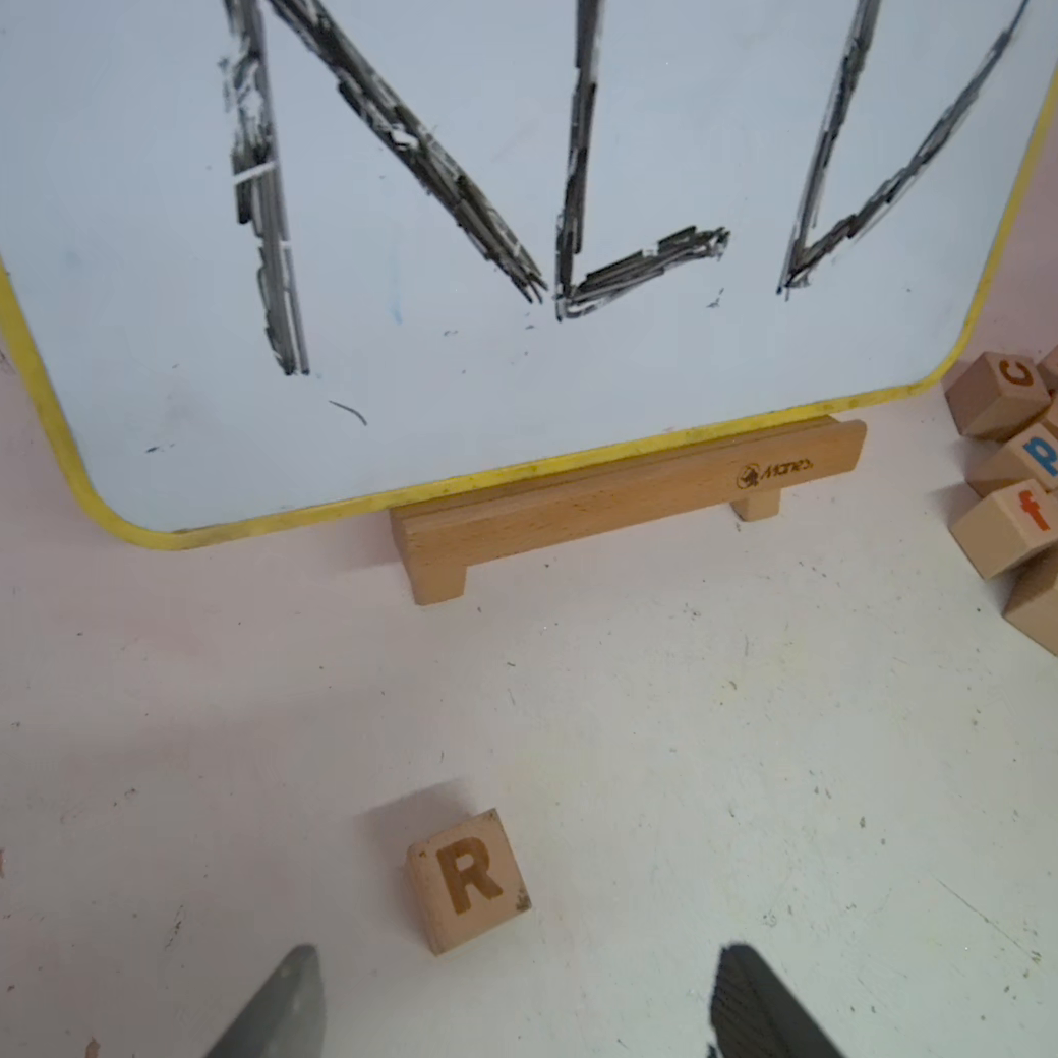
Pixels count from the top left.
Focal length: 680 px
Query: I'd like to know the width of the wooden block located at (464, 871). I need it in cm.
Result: 3.0
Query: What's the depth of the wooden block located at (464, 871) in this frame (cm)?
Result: 20.2
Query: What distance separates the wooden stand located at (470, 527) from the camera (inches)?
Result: 8.7
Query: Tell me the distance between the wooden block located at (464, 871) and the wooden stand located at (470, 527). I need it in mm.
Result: 99
